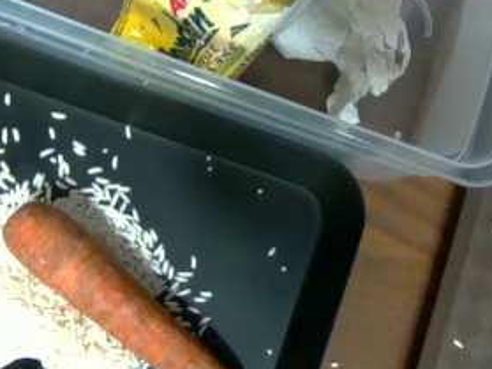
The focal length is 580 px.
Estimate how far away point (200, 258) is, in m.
0.265
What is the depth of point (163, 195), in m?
0.265
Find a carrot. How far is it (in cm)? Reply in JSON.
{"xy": [50, 242], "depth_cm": 22.6}
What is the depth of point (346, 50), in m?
0.262
